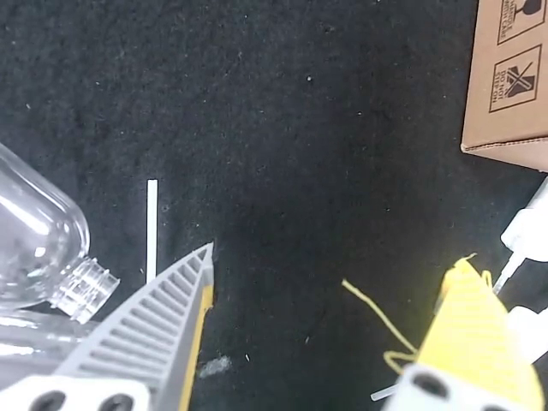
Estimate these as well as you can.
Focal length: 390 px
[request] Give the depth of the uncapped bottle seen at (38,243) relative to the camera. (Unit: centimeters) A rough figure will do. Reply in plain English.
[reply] From the lens, the uncapped bottle seen at (38,243) is about 15 centimeters away.
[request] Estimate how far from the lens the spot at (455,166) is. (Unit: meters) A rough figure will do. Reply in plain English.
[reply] The camera is separated from the spot at (455,166) by 0.20 meters.
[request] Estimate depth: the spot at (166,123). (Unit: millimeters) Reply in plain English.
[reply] The spot at (166,123) appears at a camera distance of 173 millimeters.
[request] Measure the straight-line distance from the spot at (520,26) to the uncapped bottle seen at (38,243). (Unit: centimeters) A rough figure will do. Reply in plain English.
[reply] The 3D distance between the spot at (520,26) and the uncapped bottle seen at (38,243) comes to 23 centimeters.
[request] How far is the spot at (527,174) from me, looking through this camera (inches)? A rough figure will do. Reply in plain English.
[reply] The camera sees the spot at (527,174) at a depth of 8 inches.
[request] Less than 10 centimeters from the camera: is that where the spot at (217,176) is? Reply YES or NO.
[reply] NO
